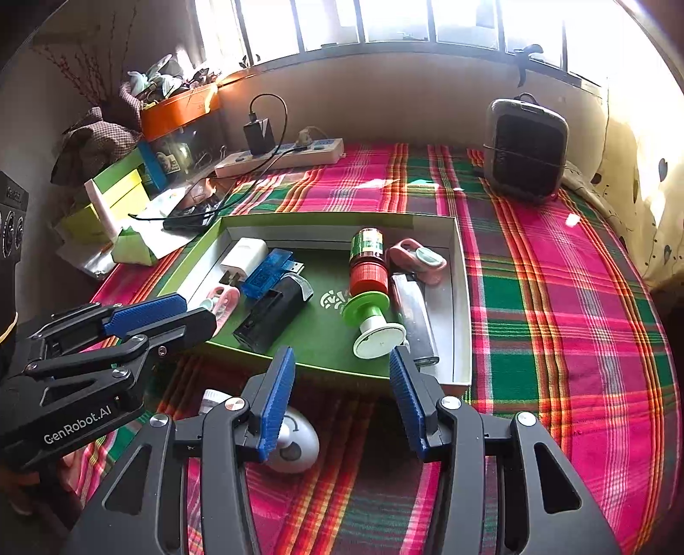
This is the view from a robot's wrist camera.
Question: How far away does point (419, 428) sit from the point where this was shot? Use inches.
Answer: 2.7 inches

Question: Depth estimate for point (390, 234), please. Use inches.
Answer: 9.2 inches

Question: At what distance from the camera does point (351, 223) appear? Use inches.
Answer: 9.3 inches

Question: Report the depth value at point (378, 64). Use inches.
Answer: 15.4 inches

Question: Say which is nearer to the lens: point (433, 291) or point (315, 435).
Answer: Point (315, 435)

